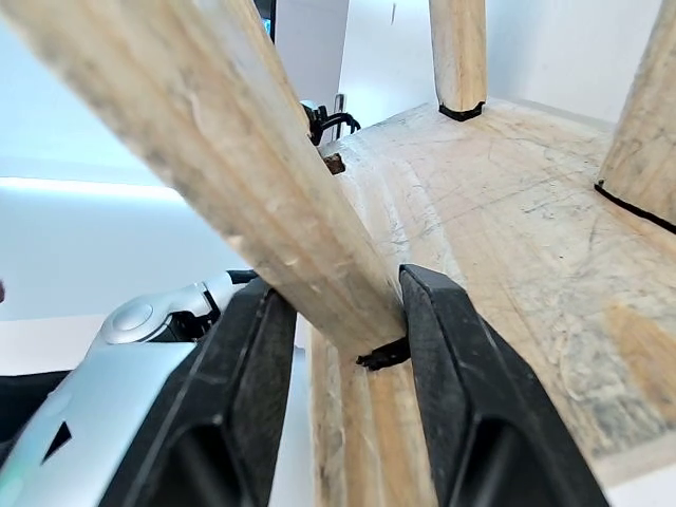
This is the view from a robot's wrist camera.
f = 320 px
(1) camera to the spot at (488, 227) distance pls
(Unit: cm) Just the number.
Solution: 12.8
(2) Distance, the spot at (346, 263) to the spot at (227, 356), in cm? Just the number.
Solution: 3.1
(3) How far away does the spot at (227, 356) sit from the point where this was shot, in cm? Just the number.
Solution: 6.0
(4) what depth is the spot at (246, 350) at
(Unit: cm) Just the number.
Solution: 6.1
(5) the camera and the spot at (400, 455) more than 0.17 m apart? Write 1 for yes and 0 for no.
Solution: 0
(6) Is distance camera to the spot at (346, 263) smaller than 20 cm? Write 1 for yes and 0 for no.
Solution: 1
